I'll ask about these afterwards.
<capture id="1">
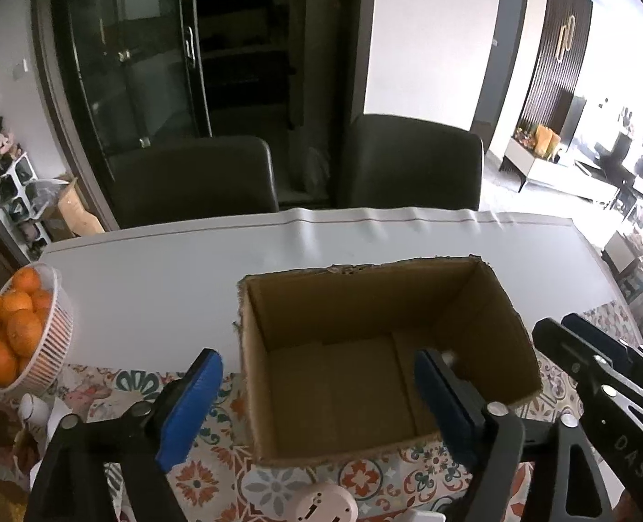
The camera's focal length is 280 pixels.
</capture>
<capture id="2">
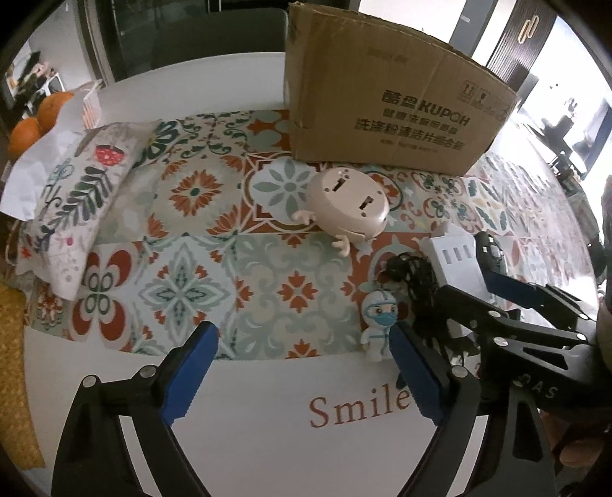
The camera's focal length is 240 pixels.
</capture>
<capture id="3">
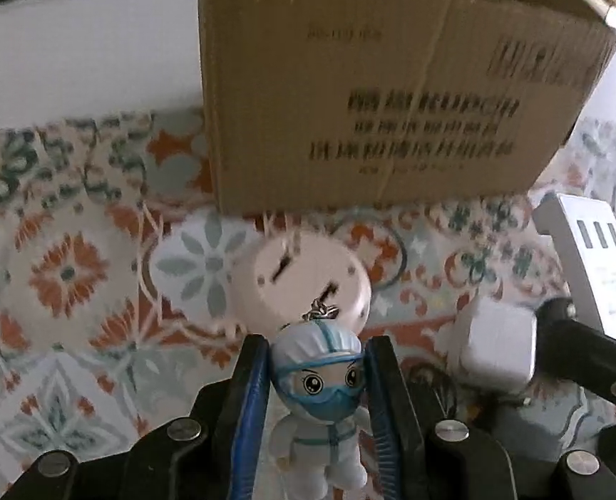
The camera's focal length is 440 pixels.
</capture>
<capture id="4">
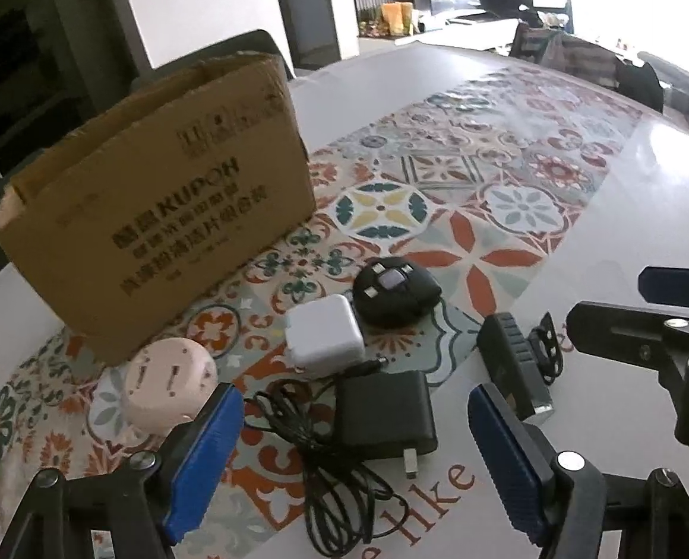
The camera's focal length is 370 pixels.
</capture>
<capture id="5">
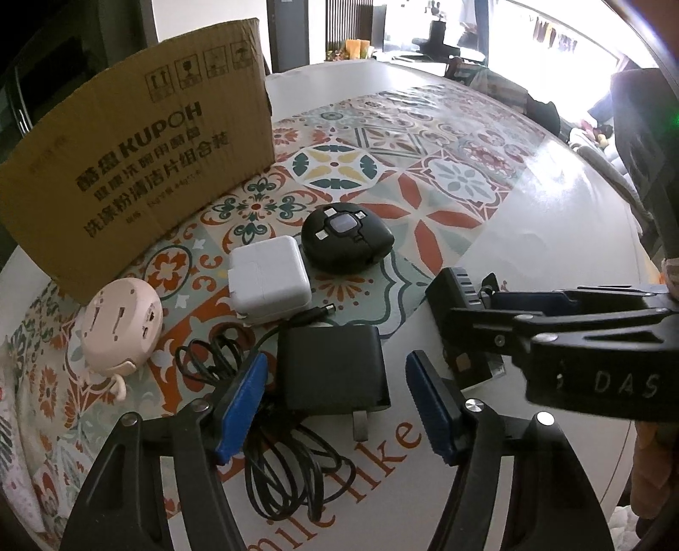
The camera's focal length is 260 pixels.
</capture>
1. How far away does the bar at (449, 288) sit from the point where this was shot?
0.139 metres
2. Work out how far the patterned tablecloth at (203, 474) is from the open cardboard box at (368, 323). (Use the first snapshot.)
0.263 metres
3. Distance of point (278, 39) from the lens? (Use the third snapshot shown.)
0.165 metres
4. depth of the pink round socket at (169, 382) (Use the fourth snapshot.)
0.199 metres
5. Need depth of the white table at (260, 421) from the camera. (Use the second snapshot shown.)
0.137 metres
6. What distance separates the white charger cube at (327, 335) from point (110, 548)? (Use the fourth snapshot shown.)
0.215 metres
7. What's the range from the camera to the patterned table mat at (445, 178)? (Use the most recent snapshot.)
0.234 metres
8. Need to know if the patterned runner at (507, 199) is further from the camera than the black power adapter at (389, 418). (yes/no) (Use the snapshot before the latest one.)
Yes
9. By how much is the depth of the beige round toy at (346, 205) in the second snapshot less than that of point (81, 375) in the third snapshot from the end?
0.039 metres
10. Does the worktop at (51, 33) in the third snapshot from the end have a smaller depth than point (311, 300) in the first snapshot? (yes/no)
No
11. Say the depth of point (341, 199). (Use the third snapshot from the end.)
0.268 metres
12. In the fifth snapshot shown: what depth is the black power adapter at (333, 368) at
0.113 metres
